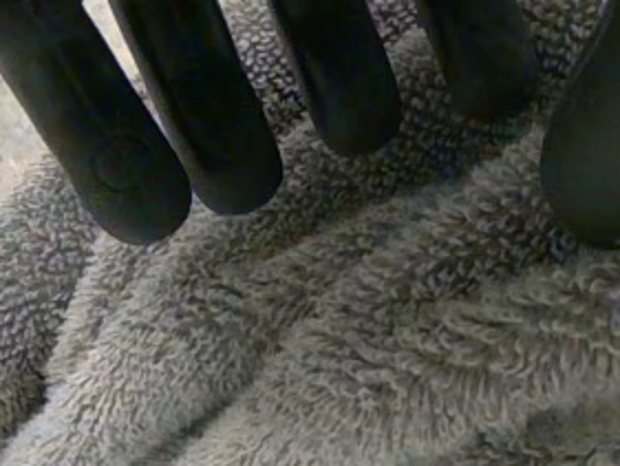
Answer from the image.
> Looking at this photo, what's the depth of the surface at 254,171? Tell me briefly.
Roughly 14.3 cm.
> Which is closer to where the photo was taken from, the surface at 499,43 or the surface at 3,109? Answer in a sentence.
The surface at 499,43 sits closer.
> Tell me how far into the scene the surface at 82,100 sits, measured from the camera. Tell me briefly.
About 12.3 cm.
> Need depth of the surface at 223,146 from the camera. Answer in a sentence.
The depth is 14.1 cm.
